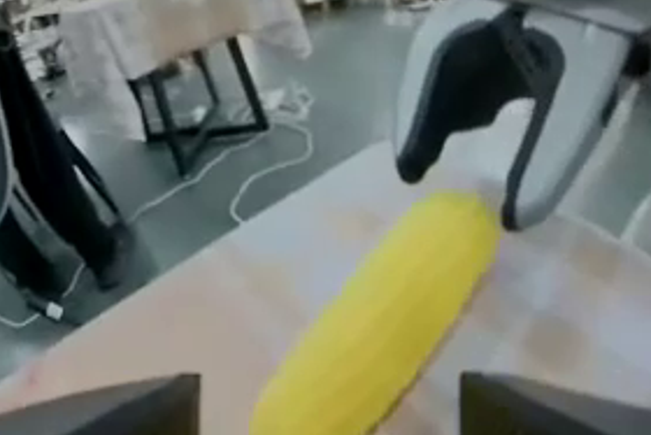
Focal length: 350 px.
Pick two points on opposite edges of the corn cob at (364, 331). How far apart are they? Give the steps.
True span ≈ 5.0 cm
Endpoints: (327, 302), (419, 374)
Span in the image = √((419 − 327)² + (374 − 302)²) = 117 px
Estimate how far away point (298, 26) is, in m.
1.240
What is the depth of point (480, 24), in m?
0.162
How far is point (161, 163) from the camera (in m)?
1.511
